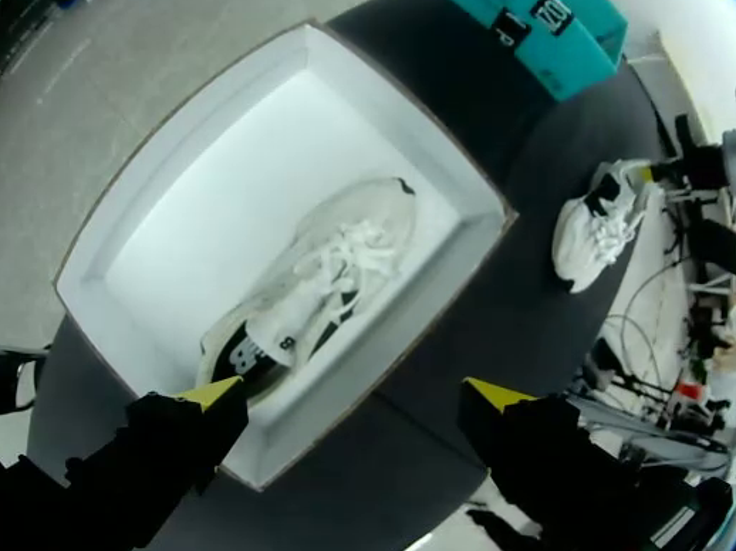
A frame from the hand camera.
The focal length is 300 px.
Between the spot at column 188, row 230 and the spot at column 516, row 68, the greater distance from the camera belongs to the spot at column 516, row 68.
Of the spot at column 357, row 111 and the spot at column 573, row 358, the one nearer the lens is the spot at column 357, row 111.
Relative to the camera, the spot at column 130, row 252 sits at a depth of 11in.
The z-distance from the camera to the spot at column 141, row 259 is 11in.
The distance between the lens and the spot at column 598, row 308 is 18in.
